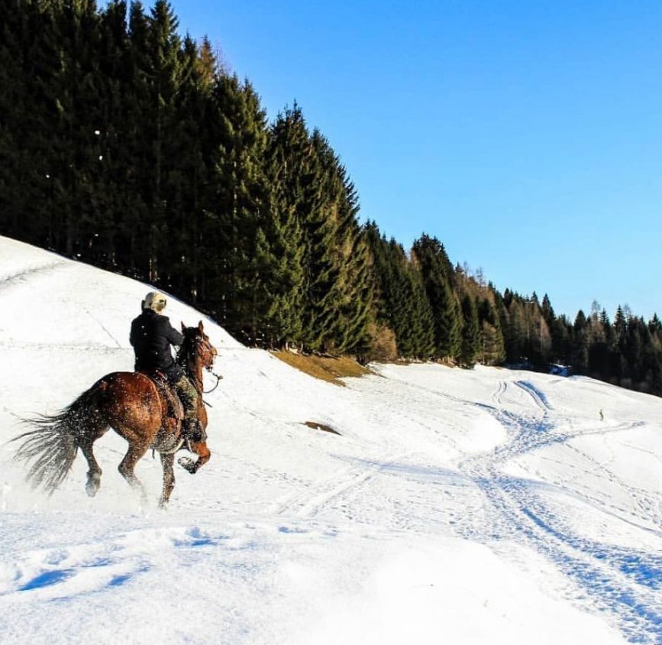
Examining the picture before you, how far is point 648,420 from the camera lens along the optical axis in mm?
38874

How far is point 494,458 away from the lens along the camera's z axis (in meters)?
20.8

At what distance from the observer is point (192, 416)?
947 cm

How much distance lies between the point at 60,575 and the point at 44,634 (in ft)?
3.96

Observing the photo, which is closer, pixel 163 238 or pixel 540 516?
pixel 540 516

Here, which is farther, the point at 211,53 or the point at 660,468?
the point at 211,53

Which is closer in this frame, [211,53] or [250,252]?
[250,252]

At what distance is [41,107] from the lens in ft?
115

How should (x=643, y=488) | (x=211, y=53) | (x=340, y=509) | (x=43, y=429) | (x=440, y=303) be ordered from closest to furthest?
(x=43, y=429)
(x=340, y=509)
(x=643, y=488)
(x=211, y=53)
(x=440, y=303)

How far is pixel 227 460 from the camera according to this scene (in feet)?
45.9

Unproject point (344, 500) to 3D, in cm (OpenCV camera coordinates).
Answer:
(28, 365, 1170)

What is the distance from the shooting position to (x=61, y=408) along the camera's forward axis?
1550 centimetres

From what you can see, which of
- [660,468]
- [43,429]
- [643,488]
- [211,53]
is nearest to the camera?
[43,429]

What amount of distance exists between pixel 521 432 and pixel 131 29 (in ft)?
114

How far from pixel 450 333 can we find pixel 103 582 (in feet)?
226

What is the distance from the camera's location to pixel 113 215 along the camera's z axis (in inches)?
1343

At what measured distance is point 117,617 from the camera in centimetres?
303

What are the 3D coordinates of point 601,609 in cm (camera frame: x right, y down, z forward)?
(276, 293, 578)

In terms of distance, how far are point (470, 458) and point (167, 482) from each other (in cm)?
1419

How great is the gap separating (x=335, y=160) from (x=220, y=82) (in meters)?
12.4

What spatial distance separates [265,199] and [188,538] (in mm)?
27134

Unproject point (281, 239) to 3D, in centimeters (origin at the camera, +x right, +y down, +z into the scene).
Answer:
(-260, -434, 3031)

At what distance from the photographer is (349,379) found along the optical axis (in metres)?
34.3
